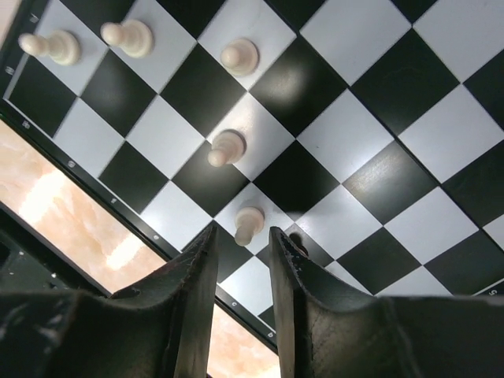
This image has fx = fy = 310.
1. From the camera's view, does the white pawn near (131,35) add to the count of things on the gripper's left side?
Options: yes | no
yes
2. If the camera were rotated 180 degrees about its viewing axis, would the white pawn appear to the right of the gripper?
Options: yes | no
yes
